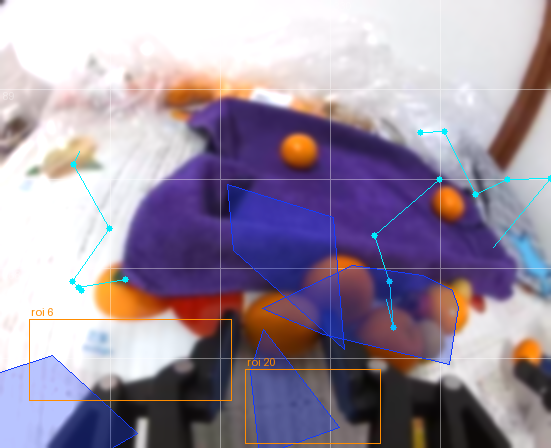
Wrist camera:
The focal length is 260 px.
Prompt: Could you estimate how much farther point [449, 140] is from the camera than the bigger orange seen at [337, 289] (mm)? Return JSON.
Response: {"value_mm": 211}

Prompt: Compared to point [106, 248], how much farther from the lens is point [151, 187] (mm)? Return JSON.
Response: {"value_mm": 49}

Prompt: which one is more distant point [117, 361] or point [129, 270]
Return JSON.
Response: {"value": "point [129, 270]"}

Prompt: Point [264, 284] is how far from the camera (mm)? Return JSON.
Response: {"value_mm": 138}

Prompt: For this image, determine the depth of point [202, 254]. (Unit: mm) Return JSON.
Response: {"value_mm": 121}

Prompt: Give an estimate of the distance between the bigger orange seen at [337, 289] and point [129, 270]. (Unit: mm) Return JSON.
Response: {"value_mm": 105}

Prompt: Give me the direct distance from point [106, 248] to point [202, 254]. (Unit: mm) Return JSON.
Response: {"value_mm": 68}

